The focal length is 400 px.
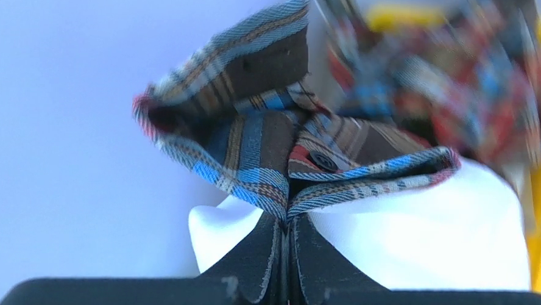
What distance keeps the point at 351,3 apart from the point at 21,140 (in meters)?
0.398

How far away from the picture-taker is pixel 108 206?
31.9 centimetres

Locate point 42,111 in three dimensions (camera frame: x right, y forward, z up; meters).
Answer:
(-0.146, 0.259, 0.026)

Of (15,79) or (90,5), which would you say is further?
(90,5)

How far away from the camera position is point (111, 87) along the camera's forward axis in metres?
0.294

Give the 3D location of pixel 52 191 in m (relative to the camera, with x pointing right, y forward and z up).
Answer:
(-0.151, 0.279, -0.027)

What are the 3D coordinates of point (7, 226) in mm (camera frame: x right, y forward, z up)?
(-170, 262, -48)

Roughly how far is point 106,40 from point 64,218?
0.131 meters

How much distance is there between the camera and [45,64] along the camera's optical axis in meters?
0.252

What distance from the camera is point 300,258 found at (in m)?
0.086

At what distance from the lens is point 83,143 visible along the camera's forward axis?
288 millimetres

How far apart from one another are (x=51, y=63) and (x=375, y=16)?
39.3 centimetres

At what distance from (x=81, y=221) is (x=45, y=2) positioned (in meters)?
0.154

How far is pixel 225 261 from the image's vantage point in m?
0.086

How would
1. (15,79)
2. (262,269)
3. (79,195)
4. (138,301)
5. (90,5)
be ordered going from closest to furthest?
1. (138,301)
2. (262,269)
3. (15,79)
4. (90,5)
5. (79,195)

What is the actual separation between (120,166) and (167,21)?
0.397ft

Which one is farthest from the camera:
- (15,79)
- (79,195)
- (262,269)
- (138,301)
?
(79,195)

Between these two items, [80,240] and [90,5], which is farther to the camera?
[80,240]

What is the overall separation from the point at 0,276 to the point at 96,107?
0.128 metres

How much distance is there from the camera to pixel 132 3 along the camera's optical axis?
0.288 metres

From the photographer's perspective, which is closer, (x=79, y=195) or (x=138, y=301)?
(x=138, y=301)

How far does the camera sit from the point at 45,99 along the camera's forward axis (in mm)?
258

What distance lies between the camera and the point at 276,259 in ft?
0.289
